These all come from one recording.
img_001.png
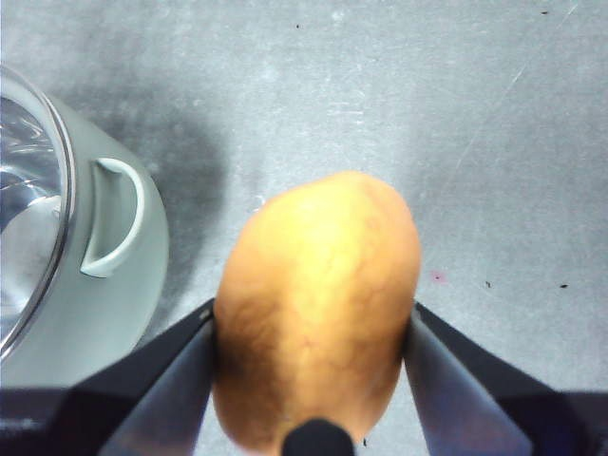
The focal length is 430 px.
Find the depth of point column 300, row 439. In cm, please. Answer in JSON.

{"value_cm": 6.9}

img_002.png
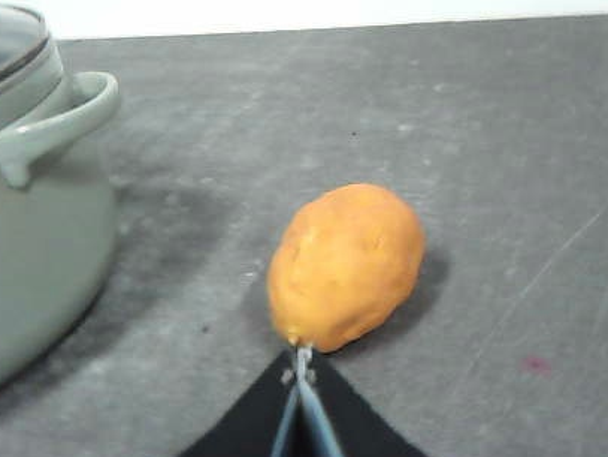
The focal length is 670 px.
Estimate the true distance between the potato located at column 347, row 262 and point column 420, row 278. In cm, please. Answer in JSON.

{"value_cm": 8.2}

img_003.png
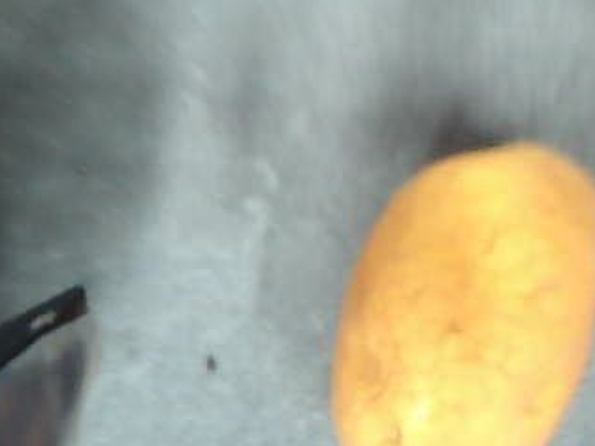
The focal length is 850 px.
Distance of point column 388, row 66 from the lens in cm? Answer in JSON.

{"value_cm": 25.3}

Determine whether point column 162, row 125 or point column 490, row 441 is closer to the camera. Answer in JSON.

{"value": "point column 490, row 441"}

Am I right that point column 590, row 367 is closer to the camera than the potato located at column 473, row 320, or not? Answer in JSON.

{"value": false}

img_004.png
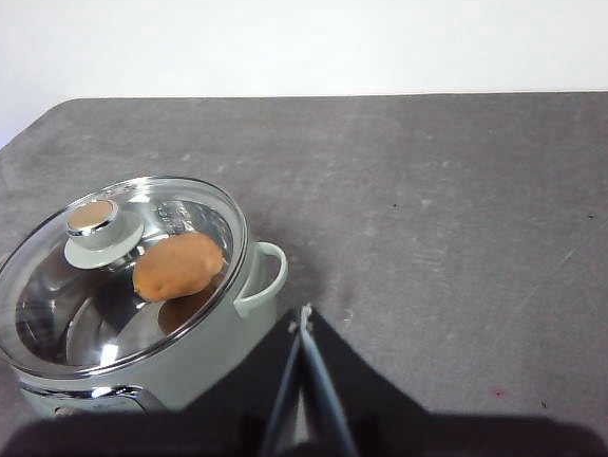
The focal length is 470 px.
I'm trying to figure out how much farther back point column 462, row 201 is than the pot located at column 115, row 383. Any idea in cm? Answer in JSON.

{"value_cm": 24.3}

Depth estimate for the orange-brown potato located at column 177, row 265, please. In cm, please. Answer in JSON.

{"value_cm": 46.5}

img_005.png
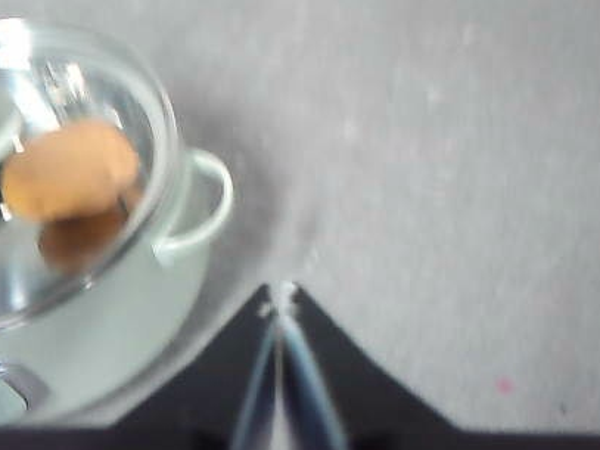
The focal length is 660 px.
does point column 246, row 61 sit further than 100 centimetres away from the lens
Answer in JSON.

{"value": false}

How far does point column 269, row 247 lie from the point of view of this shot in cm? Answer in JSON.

{"value_cm": 51.4}

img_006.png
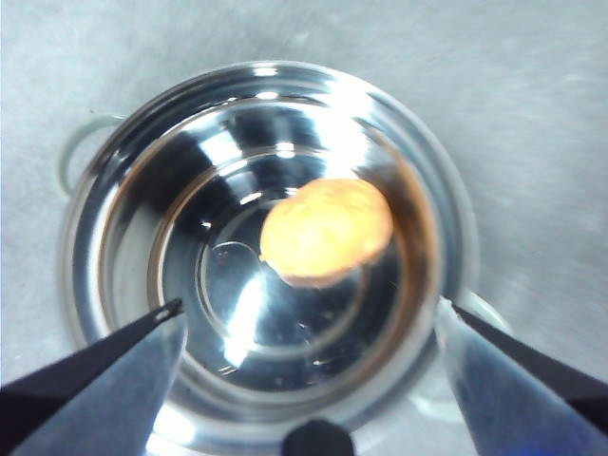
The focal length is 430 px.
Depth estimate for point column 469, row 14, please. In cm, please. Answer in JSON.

{"value_cm": 41.9}

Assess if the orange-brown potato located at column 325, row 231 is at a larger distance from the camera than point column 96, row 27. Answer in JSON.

{"value": false}

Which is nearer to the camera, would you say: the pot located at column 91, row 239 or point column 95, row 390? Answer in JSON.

{"value": "point column 95, row 390"}

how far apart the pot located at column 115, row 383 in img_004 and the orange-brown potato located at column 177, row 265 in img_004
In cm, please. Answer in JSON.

{"value_cm": 13.6}

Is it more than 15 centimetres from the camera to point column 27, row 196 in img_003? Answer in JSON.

{"value": true}

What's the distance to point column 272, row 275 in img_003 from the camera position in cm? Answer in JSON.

{"value_cm": 25.3}

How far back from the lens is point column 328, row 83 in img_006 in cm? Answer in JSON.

{"value_cm": 25.4}

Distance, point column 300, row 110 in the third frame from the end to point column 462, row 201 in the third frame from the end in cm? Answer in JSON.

{"value_cm": 35.4}

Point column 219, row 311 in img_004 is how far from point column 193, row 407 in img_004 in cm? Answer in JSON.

{"value_cm": 30.9}

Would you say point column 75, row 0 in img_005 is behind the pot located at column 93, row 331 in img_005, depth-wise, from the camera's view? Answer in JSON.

{"value": true}

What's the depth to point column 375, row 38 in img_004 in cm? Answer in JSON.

{"value_cm": 76.0}

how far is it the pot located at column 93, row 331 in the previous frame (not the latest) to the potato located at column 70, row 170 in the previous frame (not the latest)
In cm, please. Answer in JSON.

{"value_cm": 11.7}

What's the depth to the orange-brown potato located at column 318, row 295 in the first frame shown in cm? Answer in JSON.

{"value_cm": 9.6}

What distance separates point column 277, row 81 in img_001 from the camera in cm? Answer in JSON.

{"value_cm": 40.3}

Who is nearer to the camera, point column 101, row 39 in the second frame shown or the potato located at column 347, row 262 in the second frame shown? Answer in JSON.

{"value": "potato located at column 347, row 262 in the second frame shown"}

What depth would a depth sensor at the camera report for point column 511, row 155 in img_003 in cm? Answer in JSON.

{"value_cm": 19.5}

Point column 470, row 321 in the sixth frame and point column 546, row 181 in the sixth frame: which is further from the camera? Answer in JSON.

{"value": "point column 546, row 181 in the sixth frame"}

